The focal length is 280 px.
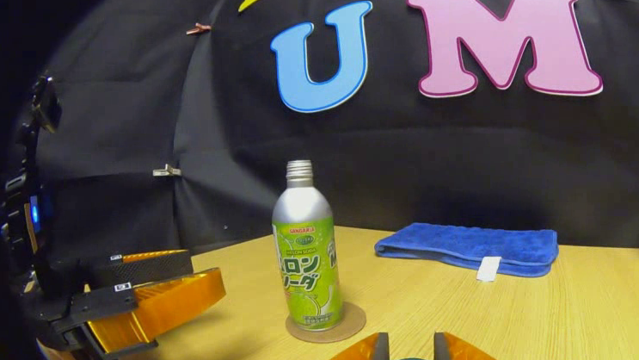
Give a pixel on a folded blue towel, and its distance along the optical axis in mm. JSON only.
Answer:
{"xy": [470, 247], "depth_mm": 440}

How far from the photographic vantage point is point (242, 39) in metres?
0.847

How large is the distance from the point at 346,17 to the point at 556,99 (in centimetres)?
52.8

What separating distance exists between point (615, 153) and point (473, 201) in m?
0.336

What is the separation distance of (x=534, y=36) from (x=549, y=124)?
0.207m

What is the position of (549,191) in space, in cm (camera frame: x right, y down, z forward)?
(44.3, 1.1, 39.6)

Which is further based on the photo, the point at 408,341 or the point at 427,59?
the point at 427,59

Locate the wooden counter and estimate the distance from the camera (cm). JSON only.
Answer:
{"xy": [588, 329], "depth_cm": 13.6}

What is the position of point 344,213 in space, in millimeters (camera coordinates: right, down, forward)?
(70, 106, 771)

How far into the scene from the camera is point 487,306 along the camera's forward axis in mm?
256

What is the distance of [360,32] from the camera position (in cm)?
57.3

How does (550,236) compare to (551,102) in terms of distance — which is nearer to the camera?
(551,102)

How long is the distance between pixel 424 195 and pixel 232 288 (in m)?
0.465

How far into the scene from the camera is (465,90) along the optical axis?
464 mm

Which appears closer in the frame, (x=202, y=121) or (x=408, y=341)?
(x=408, y=341)

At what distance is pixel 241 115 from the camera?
93.9 cm

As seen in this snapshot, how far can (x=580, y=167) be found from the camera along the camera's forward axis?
0.341 metres

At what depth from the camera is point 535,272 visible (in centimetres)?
30.2

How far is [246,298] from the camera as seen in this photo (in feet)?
1.237
